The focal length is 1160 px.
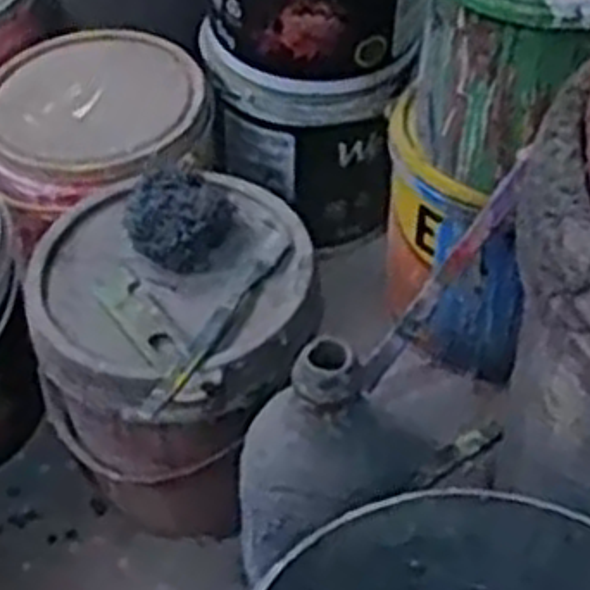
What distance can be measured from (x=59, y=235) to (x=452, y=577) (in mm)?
353

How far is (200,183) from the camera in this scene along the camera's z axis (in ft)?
2.58

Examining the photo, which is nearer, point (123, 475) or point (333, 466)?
point (333, 466)

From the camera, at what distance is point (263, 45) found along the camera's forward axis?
89.6cm

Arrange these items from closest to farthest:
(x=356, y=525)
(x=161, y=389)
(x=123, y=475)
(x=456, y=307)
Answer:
(x=356, y=525) < (x=161, y=389) < (x=123, y=475) < (x=456, y=307)

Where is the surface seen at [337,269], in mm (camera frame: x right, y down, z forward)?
(38, -23, 1054)

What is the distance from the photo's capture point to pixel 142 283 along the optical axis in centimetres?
77.4

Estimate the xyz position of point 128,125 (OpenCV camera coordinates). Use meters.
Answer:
(-0.129, -0.131, 0.893)

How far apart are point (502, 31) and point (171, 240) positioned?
247 mm

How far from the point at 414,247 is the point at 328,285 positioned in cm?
16.6

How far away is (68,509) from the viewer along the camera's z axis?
2.961 feet

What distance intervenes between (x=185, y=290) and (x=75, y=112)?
0.21 m

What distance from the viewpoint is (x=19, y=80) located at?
93.4cm

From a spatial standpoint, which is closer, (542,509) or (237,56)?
(542,509)

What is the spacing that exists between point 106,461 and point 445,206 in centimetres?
30.2

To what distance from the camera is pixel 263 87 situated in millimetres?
929

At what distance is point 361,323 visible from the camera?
1033 mm

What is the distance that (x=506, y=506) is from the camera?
0.60 meters

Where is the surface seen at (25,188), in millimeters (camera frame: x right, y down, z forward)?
(-205, -80, 877)

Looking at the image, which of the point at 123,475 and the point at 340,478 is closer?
the point at 340,478

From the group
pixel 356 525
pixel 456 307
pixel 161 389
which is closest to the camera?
pixel 356 525

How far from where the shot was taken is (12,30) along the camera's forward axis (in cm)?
100.8

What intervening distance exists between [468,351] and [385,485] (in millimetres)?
349
